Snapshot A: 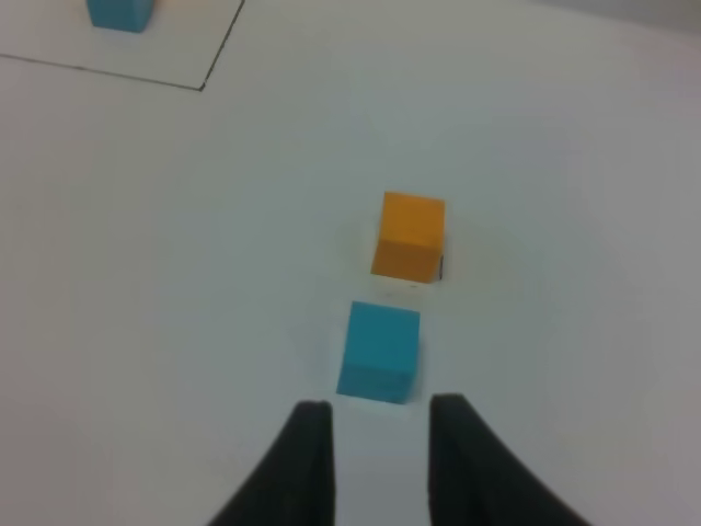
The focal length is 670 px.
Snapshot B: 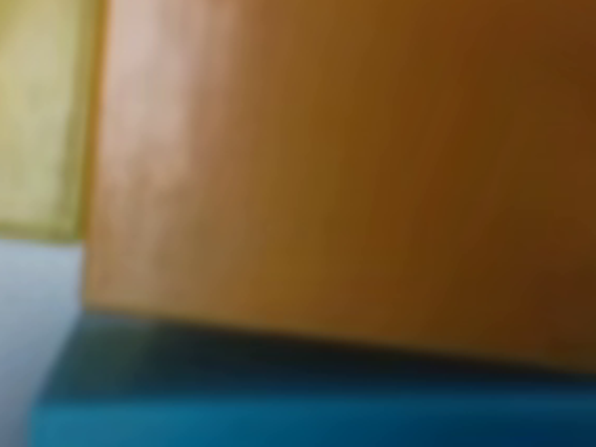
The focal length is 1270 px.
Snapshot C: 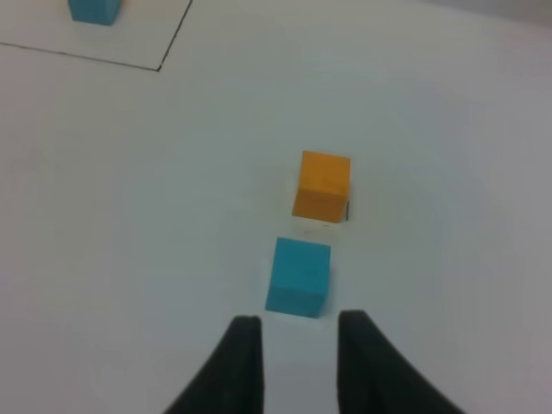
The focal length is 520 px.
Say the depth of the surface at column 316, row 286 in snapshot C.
35.8 cm
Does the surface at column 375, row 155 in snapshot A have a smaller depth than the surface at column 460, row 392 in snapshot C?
No
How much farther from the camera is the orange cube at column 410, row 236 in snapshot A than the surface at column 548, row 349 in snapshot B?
32.7 cm
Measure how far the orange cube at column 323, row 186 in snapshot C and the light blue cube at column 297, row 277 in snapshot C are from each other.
8.3 cm
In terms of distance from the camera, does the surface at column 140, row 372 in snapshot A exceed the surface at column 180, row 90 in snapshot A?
No
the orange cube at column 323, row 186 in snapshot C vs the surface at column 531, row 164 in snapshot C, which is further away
The surface at column 531, row 164 in snapshot C
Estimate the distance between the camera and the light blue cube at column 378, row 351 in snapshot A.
36.1 cm
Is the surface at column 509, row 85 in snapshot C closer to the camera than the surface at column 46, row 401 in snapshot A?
No
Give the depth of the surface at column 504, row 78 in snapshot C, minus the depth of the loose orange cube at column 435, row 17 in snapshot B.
50.6 cm
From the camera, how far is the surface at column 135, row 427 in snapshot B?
8.2 cm
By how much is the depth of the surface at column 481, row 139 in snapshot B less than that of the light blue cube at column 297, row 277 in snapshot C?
28.1 cm
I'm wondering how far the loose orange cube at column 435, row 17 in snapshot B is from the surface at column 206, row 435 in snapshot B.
3.0 cm
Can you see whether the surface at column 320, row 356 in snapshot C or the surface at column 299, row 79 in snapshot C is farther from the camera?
The surface at column 299, row 79 in snapshot C
